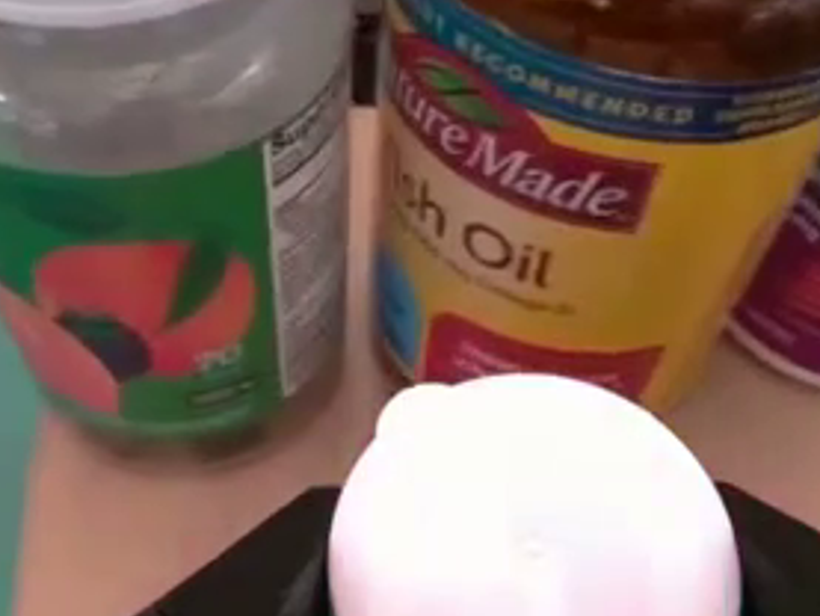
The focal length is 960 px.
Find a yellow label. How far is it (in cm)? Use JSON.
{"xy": [637, 87], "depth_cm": 11.5}
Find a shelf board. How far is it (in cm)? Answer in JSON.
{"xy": [164, 531], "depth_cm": 17.4}
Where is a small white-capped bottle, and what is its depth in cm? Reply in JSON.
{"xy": [534, 576], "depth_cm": 8.6}
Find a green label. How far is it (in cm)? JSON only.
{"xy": [143, 279], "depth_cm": 13.3}
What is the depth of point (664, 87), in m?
0.115
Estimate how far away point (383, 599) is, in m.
0.085
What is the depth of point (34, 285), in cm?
13.6
